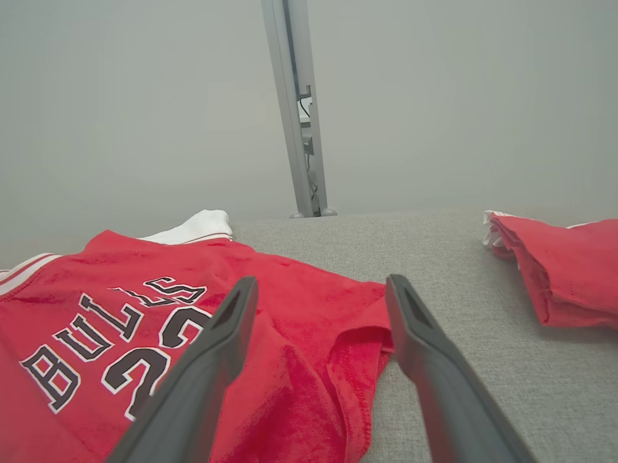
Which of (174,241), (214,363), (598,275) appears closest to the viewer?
(214,363)

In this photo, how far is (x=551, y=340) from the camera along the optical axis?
205 millimetres

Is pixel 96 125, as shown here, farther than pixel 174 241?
Yes

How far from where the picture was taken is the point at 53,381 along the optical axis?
20.9 cm

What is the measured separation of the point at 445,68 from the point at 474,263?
44.0 centimetres

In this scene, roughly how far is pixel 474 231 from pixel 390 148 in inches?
14.10

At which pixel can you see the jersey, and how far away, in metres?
(118, 302), 0.262 metres

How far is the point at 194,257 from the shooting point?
0.33 meters

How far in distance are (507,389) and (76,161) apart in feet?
2.82

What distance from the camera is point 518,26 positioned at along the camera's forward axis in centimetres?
51.6

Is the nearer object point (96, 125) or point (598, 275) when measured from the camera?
point (598, 275)

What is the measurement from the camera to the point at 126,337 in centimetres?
23.4

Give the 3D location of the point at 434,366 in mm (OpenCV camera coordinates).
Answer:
(28, 31, 71)

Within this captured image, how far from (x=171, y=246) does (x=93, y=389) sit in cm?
17.6

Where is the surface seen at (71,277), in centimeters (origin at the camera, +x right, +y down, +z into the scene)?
(-22.0, 4.3, 29.5)

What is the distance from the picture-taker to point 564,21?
50.2 centimetres

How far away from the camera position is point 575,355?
19.3 cm

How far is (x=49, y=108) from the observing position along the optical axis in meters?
0.65
